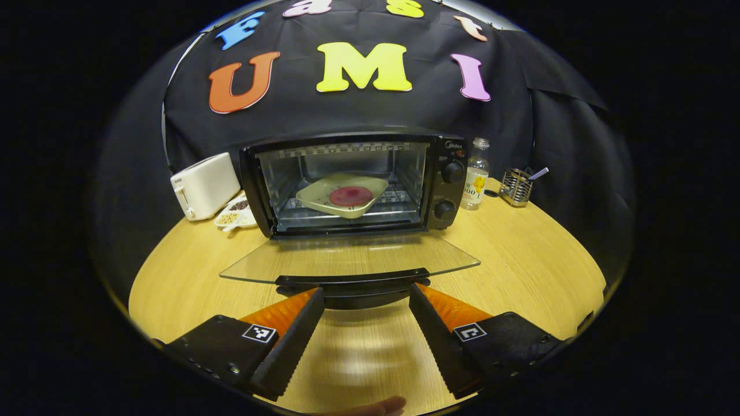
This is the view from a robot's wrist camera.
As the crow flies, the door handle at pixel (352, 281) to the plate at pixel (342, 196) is 0.206 meters.
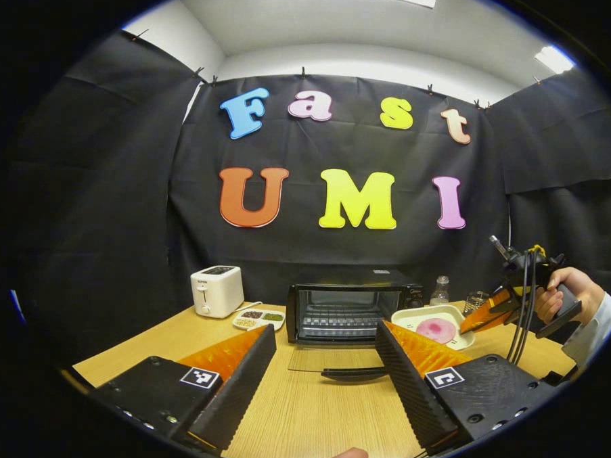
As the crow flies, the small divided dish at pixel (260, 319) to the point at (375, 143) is 0.903 meters.
